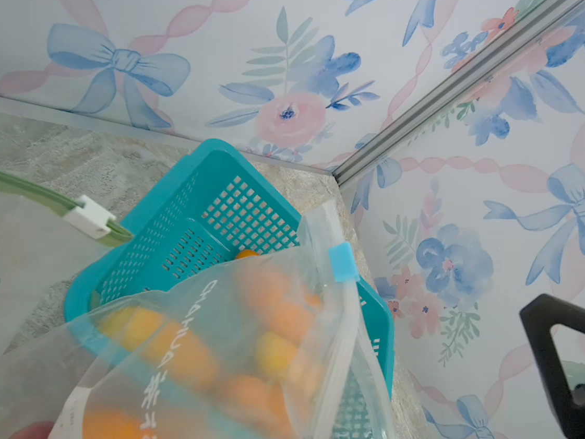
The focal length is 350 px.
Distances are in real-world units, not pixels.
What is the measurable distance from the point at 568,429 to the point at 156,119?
0.54 metres

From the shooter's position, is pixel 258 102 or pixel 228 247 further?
pixel 258 102

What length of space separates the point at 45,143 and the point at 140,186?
0.323 feet

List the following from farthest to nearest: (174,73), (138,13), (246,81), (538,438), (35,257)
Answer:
(538,438) → (246,81) → (174,73) → (138,13) → (35,257)

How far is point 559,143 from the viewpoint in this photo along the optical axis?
1.832 ft

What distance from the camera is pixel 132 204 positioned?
1.419 feet

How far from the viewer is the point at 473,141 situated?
2.130ft

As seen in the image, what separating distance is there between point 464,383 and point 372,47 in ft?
1.90

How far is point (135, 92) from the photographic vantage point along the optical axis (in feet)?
1.53

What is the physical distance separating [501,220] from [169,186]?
558 millimetres

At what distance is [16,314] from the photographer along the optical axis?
0.536 ft

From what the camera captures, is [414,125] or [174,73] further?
[414,125]

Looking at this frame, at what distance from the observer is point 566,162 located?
0.55 metres

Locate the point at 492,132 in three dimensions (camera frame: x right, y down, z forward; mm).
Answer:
(363, -145, 628)

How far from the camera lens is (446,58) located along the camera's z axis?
1.989 ft

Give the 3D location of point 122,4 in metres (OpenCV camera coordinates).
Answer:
(-0.164, -0.193, 0.374)

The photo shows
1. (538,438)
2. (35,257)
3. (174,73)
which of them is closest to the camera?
(35,257)

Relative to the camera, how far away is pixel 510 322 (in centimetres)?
58.7

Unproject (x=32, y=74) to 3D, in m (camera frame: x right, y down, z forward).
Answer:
(-0.271, -0.139, 0.401)

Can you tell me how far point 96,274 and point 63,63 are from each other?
0.26m

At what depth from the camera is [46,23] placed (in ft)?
1.20

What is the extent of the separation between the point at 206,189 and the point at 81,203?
31.2 cm

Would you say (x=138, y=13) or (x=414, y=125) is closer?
(x=138, y=13)
